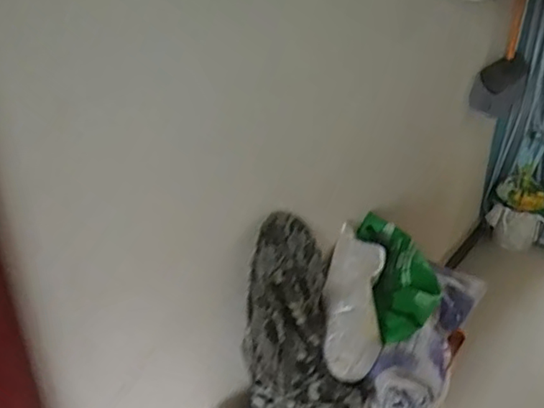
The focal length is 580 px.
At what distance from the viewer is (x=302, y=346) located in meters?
1.13

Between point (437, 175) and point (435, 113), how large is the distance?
24.5 centimetres

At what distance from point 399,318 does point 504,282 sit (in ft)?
4.26

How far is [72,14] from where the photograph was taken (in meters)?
0.72

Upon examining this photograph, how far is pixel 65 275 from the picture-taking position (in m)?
0.83

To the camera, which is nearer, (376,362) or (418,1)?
(376,362)

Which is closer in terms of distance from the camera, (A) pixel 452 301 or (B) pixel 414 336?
(B) pixel 414 336

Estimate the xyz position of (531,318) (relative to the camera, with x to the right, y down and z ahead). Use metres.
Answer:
(0.977, 0.432, 2.131)

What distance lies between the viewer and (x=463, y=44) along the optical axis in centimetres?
169.2

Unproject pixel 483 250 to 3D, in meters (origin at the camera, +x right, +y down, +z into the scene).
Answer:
(0.938, 0.205, 2.513)

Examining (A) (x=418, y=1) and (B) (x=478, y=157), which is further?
(B) (x=478, y=157)

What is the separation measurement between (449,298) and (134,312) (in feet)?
2.76

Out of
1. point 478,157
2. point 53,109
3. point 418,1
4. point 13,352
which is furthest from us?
point 478,157

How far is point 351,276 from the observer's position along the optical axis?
1319 millimetres

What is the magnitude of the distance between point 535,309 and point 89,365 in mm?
1821

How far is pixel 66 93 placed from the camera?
0.73 metres

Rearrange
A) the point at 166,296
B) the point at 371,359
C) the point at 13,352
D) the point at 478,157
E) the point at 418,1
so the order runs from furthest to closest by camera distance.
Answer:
the point at 478,157 → the point at 418,1 → the point at 371,359 → the point at 166,296 → the point at 13,352

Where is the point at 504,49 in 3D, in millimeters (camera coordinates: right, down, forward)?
(779, -518, 1904)

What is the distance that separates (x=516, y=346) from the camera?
2015 mm

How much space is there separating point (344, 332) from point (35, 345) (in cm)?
60.5

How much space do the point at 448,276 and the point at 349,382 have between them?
20.67 inches

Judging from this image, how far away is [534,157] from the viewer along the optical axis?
7.380 feet

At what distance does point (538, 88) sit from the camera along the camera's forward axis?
2.14 m
